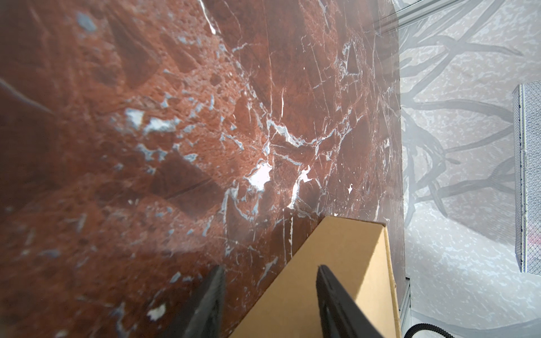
- I'd like the distance from the camera to the cardboard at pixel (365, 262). [mm] Roughly is fine. Don't use digits.
- One hundred twenty-five millimetres.
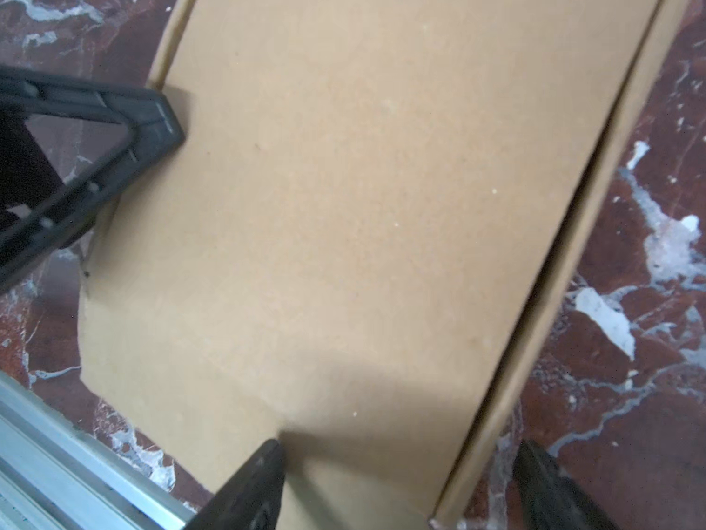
- I'd like the distance from the camera to the plain tan cardboard paper box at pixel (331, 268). [mm] Roughly is fine. Don't use digits.
- Ninety-two millimetres.
